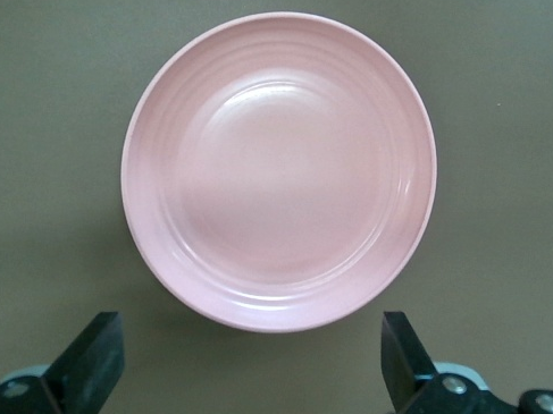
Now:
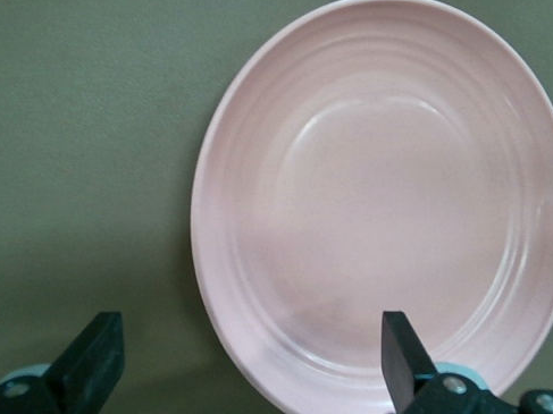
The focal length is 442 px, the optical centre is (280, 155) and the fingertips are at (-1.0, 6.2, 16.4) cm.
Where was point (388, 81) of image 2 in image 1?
[289, 74]
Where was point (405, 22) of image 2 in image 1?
[301, 31]
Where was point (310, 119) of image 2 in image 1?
[222, 105]
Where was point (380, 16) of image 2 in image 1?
[280, 27]
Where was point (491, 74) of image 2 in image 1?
[374, 70]
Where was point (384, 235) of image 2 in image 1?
[281, 191]
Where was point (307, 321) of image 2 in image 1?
[217, 249]
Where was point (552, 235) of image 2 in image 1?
[418, 194]
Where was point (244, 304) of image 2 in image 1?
[170, 240]
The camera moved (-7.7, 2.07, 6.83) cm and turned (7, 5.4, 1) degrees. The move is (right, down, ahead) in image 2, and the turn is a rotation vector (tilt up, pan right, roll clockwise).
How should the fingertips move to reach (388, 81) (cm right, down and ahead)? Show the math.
Same point in image 1: (289, 74)
Lens distortion: small
With the camera's turn undone = (289, 74) rotated by (-7, -5.4, -1) degrees = (246, 129)
Parallax in x = 246 - 388 = -142 px
Pixels from centre = 246 - 280 = -34 px
Depth = (focal length * move right - pixels from centre * move ahead) / parallax = (442 * (-7.7) - (-34) * 6.83) / (-142) = (-3403.4 - (-232.22)) / (-142) = -3171.18 / (-142) = 22.3 cm
Right of the camera = (x - centre x) * depth / focal length = (388 - 280) * 22.3 / 442 = 5.4 cm
Down from the camera = (y - centre y) * depth / focal length = (81 - 155) * 22.3 / 442 = -3.7 cm
From the fingertips = (right, down, depth) - fingertips = (5.4, -3.7, 22.3) - (-1.0, 6.2, 16.4) = (6.4, -9.9, 5.9) cm
Would closing now pinch that exact spot? no
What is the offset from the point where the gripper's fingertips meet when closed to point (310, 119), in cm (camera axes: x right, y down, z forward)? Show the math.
Same point in image 1: (222, 105)
Lens distortion: small
With the camera's turn undone = (222, 105) rotated by (-7, -5.4, -1) degrees = (179, 160)
Parallax in x = 179 - 310 = -131 px
Pixels from centre = 179 - 280 = -101 px
Depth = (focal length * move right - pixels from centre * move ahead) / parallax = (442 * (-7.7) - (-101) * 6.83) / (-131) = (-3403.4 - (-689.83)) / (-131) = -2713.57 / (-131) = 20.7 cm
Right of the camera = (x - centre x) * depth / focal length = (310 - 280) * 20.7 / 442 = 1.4 cm
Down from the camera = (y - centre y) * depth / focal length = (119 - 155) * 20.7 / 442 = -1.7 cm
From the fingertips = (right, down, depth) - fingertips = (1.4, -1.7, 20.7) - (-1.0, 6.2, 16.4) = (2.4, -7.9, 4.3) cm
Would closing now pinch that exact spot? no
